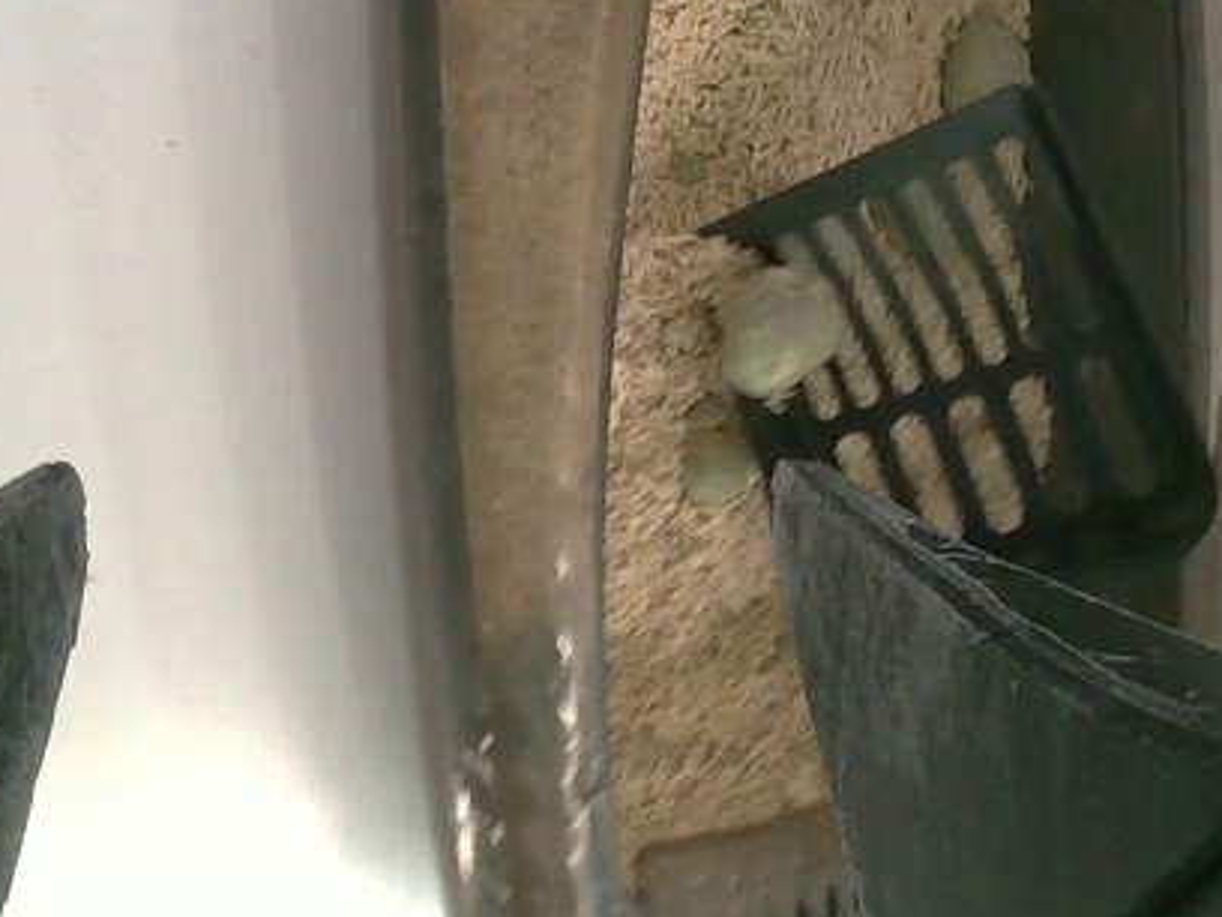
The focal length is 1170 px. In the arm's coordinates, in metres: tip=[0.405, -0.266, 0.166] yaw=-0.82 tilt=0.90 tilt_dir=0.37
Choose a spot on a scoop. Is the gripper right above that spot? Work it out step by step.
Scoop: at (965, 349)
Going straight down, the gripper lands at: (166, 394)
Offset right in the picture ≈ 0.184 m
Offset up in the picture ≈ 0.009 m
Picture right, in the arm's axes = (cos(yaw), sin(yaw)) = (cos(-0.82), sin(-0.82)) = (0.682, -0.731)
Picture up, in the arm's axes = (-sin(yaw), cos(yaw)) = (0.731, 0.682)
Move = offset right * picture right + offset up * picture up = 0.184 * (0.682, -0.731) + 0.009 * (0.731, 0.682) = (0.132, -0.128) m
New position = tip + move = (0.405, -0.266) + (0.132, -0.128) = (0.537, -0.394) m
Distance to move = sqrt(0.132^2 + (-0.128)^2) = 0.184 m
Lined up (within 0.02 m)? 0.184 >= 0.02, so no
